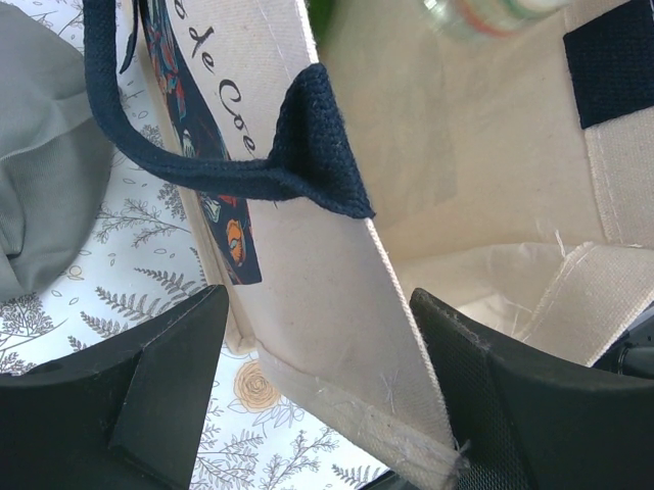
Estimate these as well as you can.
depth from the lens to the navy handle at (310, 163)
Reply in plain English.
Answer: The depth is 9.4 cm.
